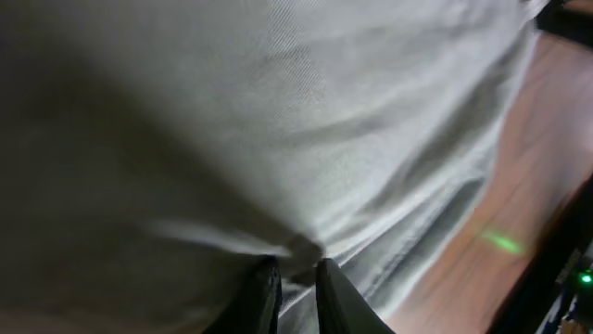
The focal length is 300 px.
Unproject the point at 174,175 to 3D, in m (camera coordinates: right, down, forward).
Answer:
(-0.037, 0.002, 0.089)

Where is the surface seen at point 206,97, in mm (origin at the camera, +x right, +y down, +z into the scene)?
(-26, -20, 86)

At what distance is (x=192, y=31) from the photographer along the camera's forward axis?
0.079 meters

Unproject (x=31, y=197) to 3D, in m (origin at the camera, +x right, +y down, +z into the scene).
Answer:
(-0.064, 0.007, 0.071)

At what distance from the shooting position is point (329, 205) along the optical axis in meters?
0.124

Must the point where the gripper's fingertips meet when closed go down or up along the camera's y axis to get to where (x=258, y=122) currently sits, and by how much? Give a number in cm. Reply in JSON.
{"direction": "up", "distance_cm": 4.8}

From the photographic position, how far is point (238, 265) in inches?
4.28

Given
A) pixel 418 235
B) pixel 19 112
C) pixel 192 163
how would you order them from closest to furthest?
pixel 19 112, pixel 192 163, pixel 418 235

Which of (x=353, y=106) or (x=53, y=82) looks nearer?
(x=53, y=82)

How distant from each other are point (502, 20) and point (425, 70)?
59mm

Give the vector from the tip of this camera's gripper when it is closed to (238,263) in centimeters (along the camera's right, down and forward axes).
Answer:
(-2.1, 0.1, 1.3)

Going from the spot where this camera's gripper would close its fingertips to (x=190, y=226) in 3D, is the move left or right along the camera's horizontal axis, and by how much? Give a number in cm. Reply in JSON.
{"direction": "left", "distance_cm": 3.4}

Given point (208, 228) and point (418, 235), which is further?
point (418, 235)

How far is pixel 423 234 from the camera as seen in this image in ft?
0.547

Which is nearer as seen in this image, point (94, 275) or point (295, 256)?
point (94, 275)

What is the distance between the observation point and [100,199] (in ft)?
0.265

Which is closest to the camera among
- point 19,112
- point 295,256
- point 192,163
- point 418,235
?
point 19,112

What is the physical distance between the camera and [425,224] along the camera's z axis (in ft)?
0.543

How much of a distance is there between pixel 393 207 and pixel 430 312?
0.371 feet

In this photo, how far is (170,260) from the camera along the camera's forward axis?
0.312 feet

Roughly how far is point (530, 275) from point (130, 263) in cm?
37.3

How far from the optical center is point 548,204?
287 millimetres

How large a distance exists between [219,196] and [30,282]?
0.052 m

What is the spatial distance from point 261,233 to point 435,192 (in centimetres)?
10.1

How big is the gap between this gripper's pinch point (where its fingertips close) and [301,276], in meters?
0.033

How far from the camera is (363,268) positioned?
148mm
